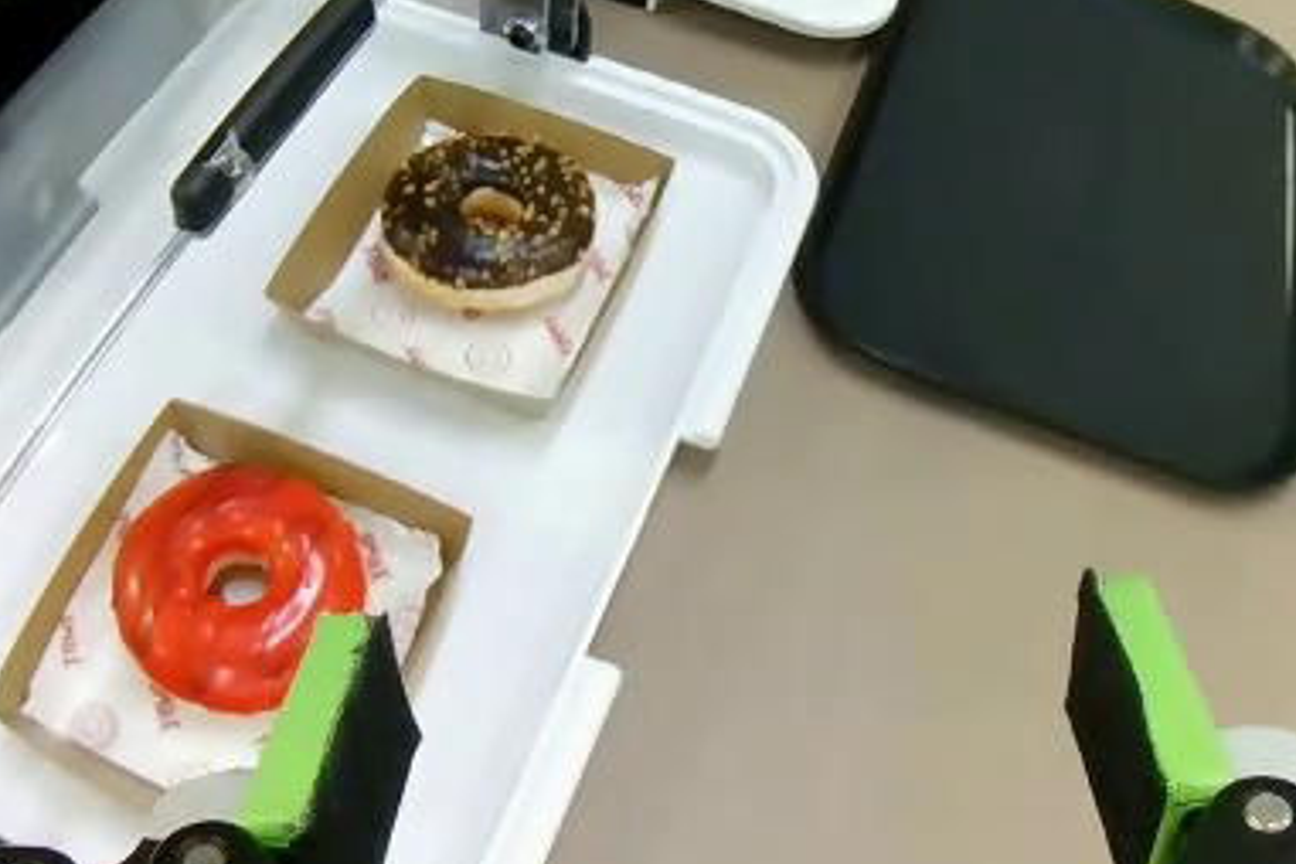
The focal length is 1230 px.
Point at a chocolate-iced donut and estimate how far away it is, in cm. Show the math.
Location: (488, 216)
Endpoints: (382, 222), (593, 222)
Apparent span = 593 - 382 = 211 px
Real span ≈ 9.0 cm
Distance = focal length * real span / apparent span = 1230 * 9.0 / 211 = 52.5 cm
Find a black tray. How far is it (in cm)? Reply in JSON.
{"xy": [1069, 226], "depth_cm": 59.9}
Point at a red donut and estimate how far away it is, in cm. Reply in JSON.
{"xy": [222, 658], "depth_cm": 38.5}
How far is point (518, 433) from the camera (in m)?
0.49
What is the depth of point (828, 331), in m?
0.54
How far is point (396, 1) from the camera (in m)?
0.62
